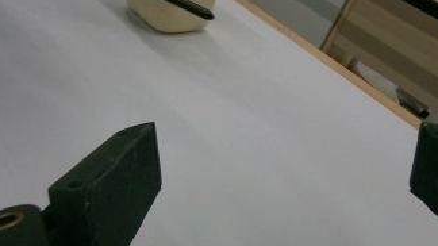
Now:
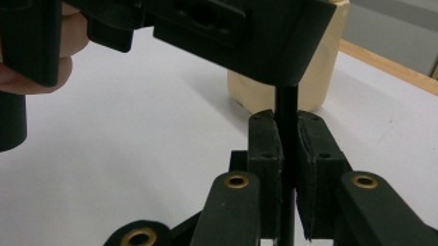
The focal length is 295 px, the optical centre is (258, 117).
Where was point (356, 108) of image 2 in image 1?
[232, 37]
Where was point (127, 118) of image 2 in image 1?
[20, 0]
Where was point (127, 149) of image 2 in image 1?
[21, 21]
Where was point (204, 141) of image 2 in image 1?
[98, 31]
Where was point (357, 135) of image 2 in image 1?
[227, 52]
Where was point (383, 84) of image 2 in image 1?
[258, 27]
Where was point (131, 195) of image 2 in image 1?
[27, 51]
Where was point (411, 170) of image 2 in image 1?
[259, 77]
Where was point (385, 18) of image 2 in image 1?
out of view
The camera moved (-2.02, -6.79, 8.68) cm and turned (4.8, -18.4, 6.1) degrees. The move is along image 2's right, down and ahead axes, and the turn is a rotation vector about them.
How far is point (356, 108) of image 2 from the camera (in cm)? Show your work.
Same point in image 1: (232, 37)
Lens distortion: small
With the camera's turn undone = (232, 37) rotated by (-4.8, 18.4, -6.1) degrees = (320, 60)
Parallax in y = 60 - 108 = -48 px
Pixels from centre = 60 - 117 = -57 px
Depth = (focal length × move down - pixels from centre × move ahead) / parallax = (295 × (-6.79) - (-57) × 8.68) / (-48) = (-2003.05 - (-494.76)) / (-48) = -1508.29 / (-48) = 31.4 cm
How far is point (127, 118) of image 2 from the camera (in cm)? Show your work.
Same point in image 1: (20, 0)
Lens distortion: small
With the camera's turn undone = (20, 0) rotated by (-4.8, 18.4, -6.1) degrees = (144, 61)
Parallax in y = 61 - 118 = -57 px
Pixels from centre = 61 - 117 = -56 px
Depth = (focal length × move down - pixels from centre × move ahead) / parallax = (295 × (-6.79) - (-56) × 8.68) / (-57) = (-2003.05 - (-486.08)) / (-57) = -1516.97 / (-57) = 26.6 cm
